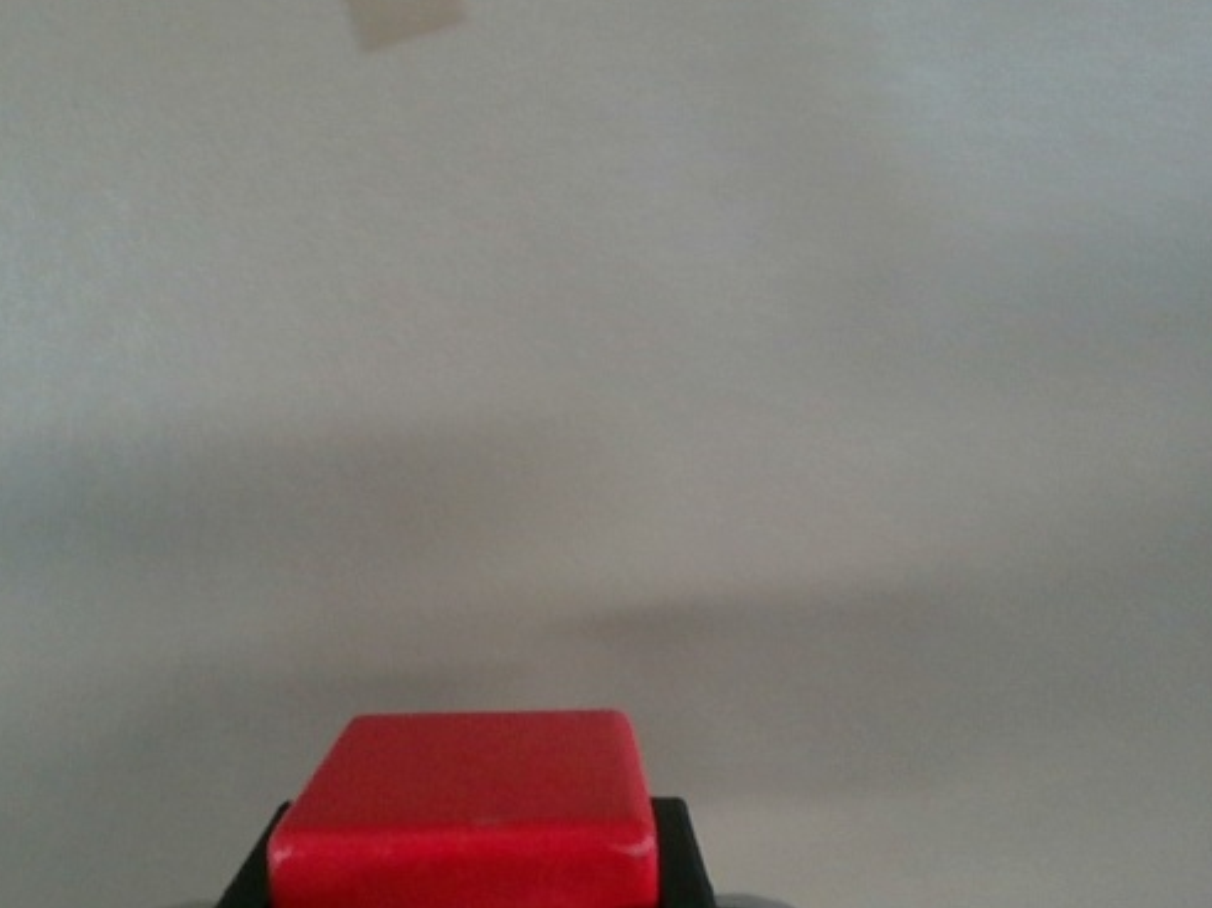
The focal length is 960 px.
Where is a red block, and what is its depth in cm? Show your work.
Position in the image: (462, 864)
Edges: (272, 889), (655, 889)
Apparent size = 655 - 272 = 383 px
True size ≈ 4.6 cm
Depth = focal length * true size / apparent size = 960 * 4.6 / 383 = 11.5 cm
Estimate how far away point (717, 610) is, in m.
0.223
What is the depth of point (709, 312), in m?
0.211
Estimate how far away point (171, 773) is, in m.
0.229
